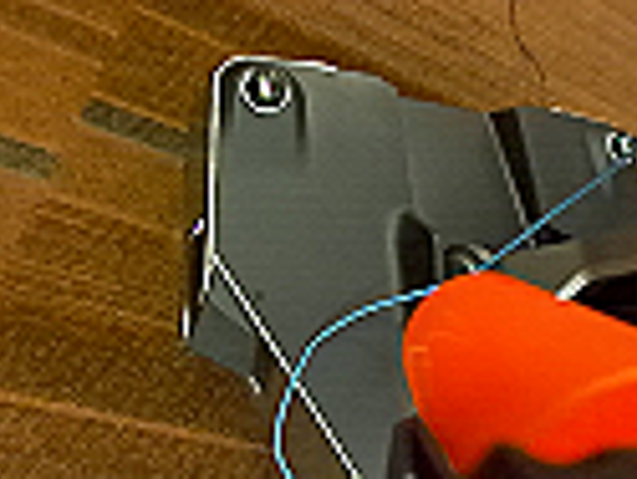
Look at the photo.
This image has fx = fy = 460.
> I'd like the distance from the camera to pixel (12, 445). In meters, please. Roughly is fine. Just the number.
0.63
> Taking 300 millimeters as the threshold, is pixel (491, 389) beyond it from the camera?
no
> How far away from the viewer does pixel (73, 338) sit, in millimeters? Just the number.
667
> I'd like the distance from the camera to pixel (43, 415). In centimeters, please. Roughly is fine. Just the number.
64
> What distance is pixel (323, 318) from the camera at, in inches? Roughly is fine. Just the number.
17
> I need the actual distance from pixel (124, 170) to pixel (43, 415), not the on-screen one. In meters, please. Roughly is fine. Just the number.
0.35
